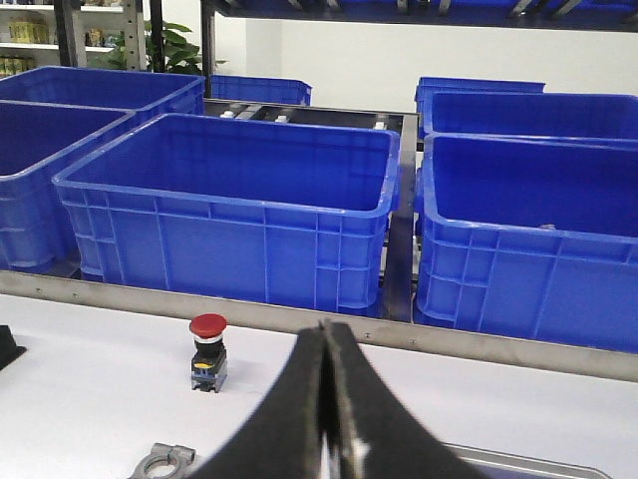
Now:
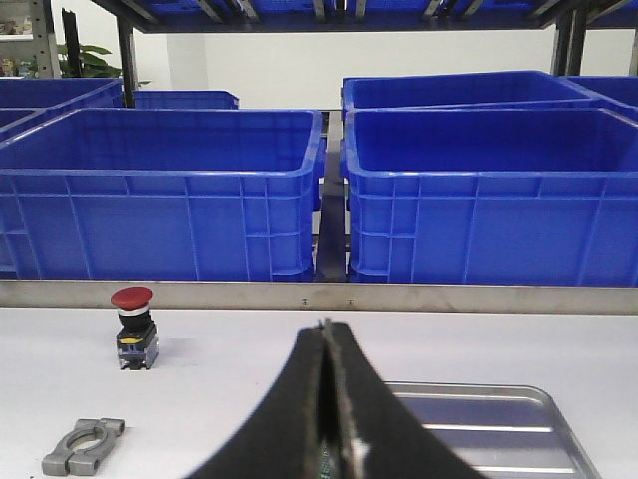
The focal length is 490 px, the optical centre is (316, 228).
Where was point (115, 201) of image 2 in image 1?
[197, 222]
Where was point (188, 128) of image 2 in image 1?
[266, 139]
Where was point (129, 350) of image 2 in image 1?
[201, 374]
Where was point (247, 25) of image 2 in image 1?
[327, 13]
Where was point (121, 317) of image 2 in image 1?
[197, 343]
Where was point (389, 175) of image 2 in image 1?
[467, 225]
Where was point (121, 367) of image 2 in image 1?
[192, 387]
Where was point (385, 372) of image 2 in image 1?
[442, 429]
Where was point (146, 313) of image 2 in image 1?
[219, 341]
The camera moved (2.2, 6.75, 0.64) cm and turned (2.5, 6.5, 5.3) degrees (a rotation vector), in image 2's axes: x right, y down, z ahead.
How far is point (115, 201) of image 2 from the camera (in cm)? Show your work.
Same point in image 1: (197, 222)
Lens distortion: small
With the camera's turn undone = (197, 222) rotated by (-2.5, -6.5, -5.3) degrees = (137, 258)
Shift in y = 258 - 201 = 57 px
Pixels from centre = 258 - 228 = 30 px
Depth = (focal length * move down - pixels from centre * move ahead) / shift = (490 * 6.75 - 30 * 0.64) / 57 = (3307.5 - 19.2) / 57 = 3288.3 / 57 = 57.7 cm
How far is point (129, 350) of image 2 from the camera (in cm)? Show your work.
Same point in image 1: (201, 374)
Lens distortion: small
With the camera's turn undone = (201, 374) rotated by (-2.5, -6.5, -5.3) degrees = (154, 416)
Shift in y = 416 - 350 = 66 px
Pixels from centre = 416 - 228 = 188 px
Depth = (focal length * move down - pixels from centre * move ahead) / shift = (490 * 6.75 - 188 * 0.64) / 66 = (3307.5 - 120.32) / 66 = 3187.18 / 66 = 48.3 cm
